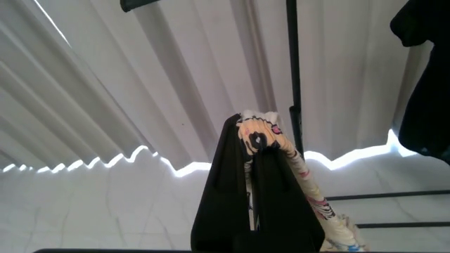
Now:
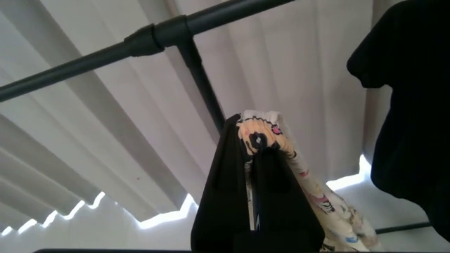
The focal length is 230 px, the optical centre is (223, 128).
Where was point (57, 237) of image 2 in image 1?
[100, 178]
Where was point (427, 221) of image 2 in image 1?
[449, 190]
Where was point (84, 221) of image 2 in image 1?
[122, 170]
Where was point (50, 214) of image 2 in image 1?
[94, 159]
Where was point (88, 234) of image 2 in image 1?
[128, 178]
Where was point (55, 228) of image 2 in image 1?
[97, 172]
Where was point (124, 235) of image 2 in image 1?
[160, 181]
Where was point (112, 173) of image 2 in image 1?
[160, 120]
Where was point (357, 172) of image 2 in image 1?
[385, 143]
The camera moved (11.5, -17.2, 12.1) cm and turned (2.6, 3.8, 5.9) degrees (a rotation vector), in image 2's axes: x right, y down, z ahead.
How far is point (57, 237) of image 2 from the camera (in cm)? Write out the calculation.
Same point in image 1: (100, 178)
Lens distortion: small
Without the rotation = (100, 178) rotated by (-2.6, -3.8, -5.9) degrees = (85, 205)
Shift in y = 205 - 237 = -32 px
Pixels from centre = 205 - 128 = 77 px
Depth = (focal length * move down - pixels from centre * move ahead) / shift = (230 * (-17.2) - 77 * 12.1) / (-32) = (-3956 - 931.7) / (-32) = -4887.7 / (-32) = 152.7 cm
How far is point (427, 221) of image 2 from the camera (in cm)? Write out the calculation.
Same point in image 1: (449, 190)
Lens distortion: small
Without the rotation = (449, 190) rotated by (-2.6, -3.8, -5.9) degrees = (428, 175)
Shift in y = 175 - 221 = -46 px
Pixels from centre = 175 - 128 = 47 px
Depth = (focal length * move down - pixels from centre * move ahead) / shift = (230 * (-17.2) - 47 * 12.1) / (-46) = (-3956 - 568.7) / (-46) = -4524.7 / (-46) = 98.4 cm
